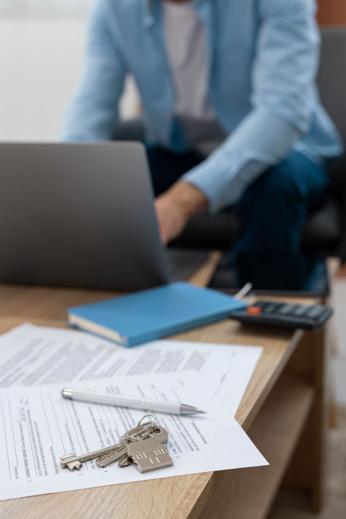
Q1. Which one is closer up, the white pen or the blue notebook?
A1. The white pen.

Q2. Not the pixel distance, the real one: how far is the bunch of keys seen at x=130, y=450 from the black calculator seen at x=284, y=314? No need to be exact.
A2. 356 millimetres.

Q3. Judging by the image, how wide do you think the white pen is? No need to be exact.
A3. 10 millimetres.

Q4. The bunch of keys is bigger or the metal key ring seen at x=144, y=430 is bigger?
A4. The bunch of keys.

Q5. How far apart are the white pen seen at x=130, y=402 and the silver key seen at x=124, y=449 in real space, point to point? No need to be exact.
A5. 78 millimetres.

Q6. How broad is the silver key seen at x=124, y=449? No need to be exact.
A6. 23 millimetres.

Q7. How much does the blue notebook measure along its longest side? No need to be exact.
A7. 222 millimetres.

